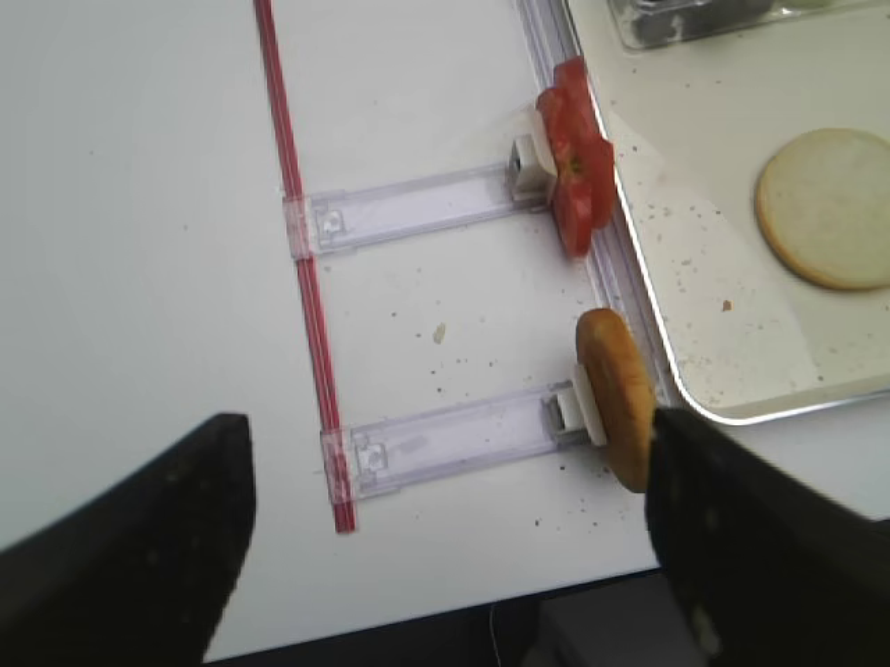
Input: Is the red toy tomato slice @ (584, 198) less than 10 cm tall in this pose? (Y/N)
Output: Y
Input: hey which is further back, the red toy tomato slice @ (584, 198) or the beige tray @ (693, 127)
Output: The beige tray.
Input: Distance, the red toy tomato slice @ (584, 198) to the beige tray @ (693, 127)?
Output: Straight line: 11.3 cm.
